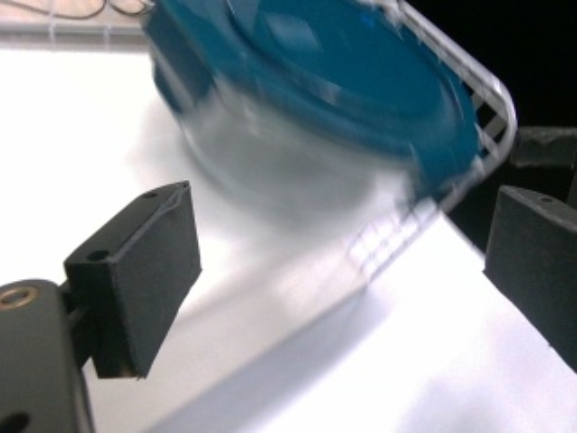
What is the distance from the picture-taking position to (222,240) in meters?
0.408

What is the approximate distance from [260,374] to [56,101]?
0.365 meters

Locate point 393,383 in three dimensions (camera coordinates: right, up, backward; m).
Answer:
(0.110, -0.173, -0.397)

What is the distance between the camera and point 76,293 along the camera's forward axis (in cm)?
7.4

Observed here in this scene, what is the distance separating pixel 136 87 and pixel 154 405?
15.26 inches

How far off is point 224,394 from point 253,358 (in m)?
0.037

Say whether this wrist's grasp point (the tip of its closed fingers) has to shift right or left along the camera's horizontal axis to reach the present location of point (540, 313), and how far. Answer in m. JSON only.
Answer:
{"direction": "right", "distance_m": 0.041}

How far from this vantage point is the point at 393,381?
0.398 meters

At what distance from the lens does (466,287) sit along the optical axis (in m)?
0.543

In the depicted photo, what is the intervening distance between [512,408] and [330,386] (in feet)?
0.795

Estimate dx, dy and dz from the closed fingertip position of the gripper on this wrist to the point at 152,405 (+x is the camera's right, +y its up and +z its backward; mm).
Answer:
(-118, -136, -184)

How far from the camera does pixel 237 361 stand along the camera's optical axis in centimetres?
33.8

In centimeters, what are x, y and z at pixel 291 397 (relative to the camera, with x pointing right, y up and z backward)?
(0.3, -16.1, -34.8)

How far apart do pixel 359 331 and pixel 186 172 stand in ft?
0.862

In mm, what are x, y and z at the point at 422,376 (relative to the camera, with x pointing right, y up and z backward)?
(147, -175, -417)

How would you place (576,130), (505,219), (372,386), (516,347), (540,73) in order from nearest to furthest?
1. (505,219)
2. (576,130)
3. (372,386)
4. (516,347)
5. (540,73)

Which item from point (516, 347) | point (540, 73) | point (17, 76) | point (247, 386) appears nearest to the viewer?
point (247, 386)

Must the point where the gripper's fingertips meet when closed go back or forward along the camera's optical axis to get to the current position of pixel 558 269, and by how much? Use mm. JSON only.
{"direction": "back", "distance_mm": 28}

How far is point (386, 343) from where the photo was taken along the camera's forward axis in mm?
425

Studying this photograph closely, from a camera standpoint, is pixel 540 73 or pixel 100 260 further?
pixel 540 73

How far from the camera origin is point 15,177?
1.216ft

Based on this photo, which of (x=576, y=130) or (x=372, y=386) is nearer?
(x=576, y=130)

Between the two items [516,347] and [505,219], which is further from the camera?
[516,347]

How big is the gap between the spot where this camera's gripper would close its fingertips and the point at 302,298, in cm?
30.3

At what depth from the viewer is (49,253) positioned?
338 mm

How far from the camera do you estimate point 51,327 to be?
2.49 inches

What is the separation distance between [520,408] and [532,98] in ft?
1.944
